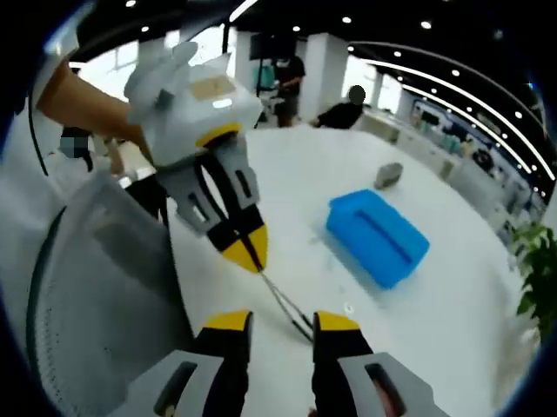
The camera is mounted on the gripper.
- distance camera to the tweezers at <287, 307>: 21 cm
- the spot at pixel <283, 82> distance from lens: 183 cm
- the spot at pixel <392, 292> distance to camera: 23 cm
